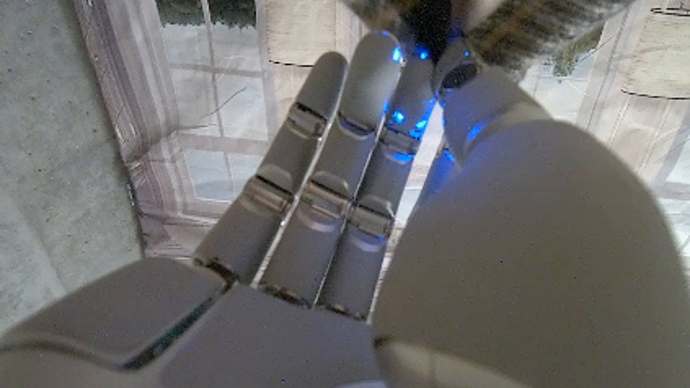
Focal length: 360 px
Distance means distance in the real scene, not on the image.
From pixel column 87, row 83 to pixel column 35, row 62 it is 10cm.
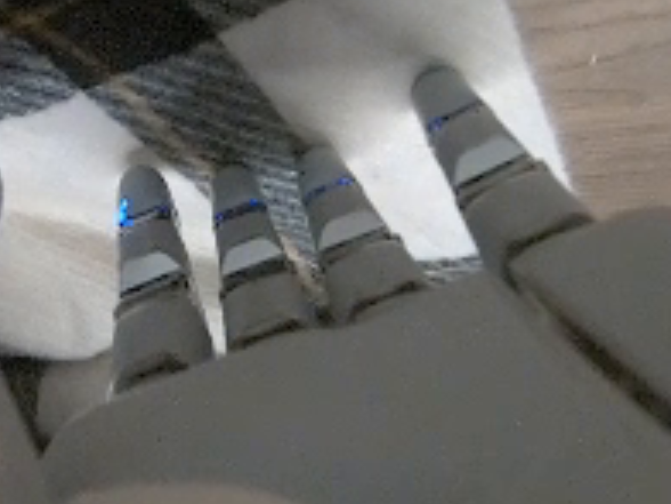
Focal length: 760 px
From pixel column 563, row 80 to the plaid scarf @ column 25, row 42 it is 13cm.
